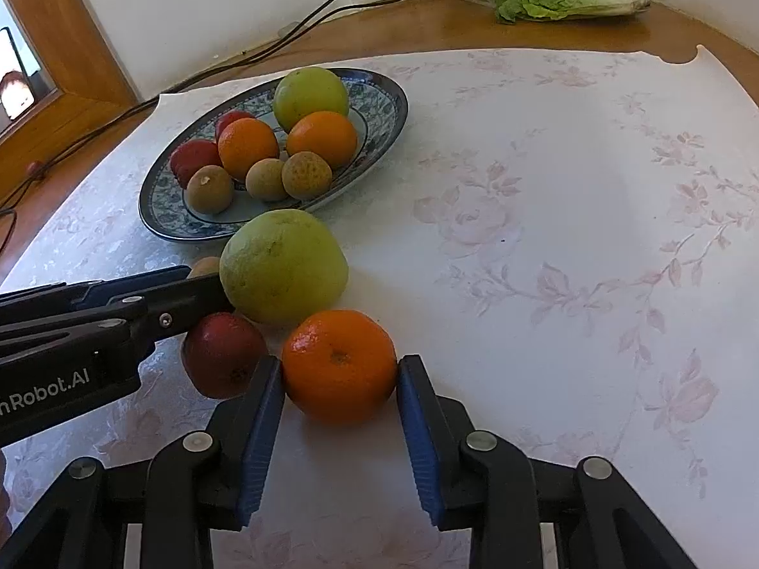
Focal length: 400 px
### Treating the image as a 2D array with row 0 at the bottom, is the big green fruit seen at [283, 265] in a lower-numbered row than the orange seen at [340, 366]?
No.

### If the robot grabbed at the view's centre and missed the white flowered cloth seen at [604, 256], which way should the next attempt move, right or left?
Right.

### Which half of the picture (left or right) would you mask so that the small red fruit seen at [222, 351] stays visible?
Right.

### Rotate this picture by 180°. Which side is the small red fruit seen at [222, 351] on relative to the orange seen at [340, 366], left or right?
Right.

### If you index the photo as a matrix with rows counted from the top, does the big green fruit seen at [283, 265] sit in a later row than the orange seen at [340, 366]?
No.

